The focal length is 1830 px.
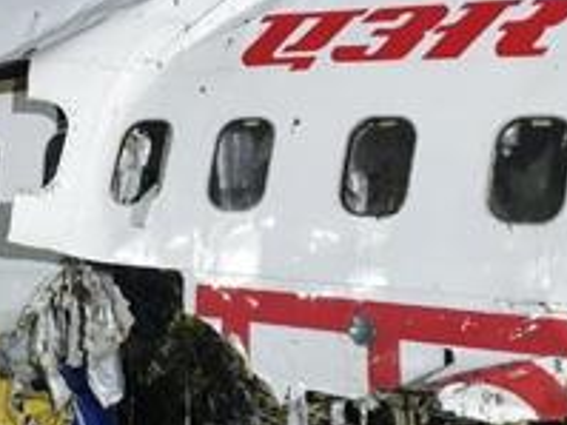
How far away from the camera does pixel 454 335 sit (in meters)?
6.35

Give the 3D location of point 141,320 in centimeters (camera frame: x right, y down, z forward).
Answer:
(-63, 48, 817)

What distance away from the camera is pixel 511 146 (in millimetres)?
6457

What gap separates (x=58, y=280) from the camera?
7.69 metres

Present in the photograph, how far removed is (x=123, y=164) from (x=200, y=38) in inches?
25.8

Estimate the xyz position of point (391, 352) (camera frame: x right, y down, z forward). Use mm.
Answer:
(372, 485, 6470)

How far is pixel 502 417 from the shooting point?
20.3 ft

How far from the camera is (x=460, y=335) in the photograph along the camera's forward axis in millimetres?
6338

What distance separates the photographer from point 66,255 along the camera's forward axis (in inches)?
288

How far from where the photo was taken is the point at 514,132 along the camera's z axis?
6454 millimetres

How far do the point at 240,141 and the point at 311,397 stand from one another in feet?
4.57

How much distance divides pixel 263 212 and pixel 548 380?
133 cm

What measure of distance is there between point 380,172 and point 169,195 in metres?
0.89

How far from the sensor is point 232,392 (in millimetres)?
8424

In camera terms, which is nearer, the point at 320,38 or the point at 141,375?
the point at 320,38

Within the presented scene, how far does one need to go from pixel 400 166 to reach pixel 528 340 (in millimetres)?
846

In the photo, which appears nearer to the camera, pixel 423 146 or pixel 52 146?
pixel 423 146

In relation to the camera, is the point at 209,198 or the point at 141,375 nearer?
the point at 209,198

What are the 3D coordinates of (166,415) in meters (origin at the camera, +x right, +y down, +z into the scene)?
(-0.55, 0.96, 8.71)

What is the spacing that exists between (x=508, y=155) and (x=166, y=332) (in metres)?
2.28

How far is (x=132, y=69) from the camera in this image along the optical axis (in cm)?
754
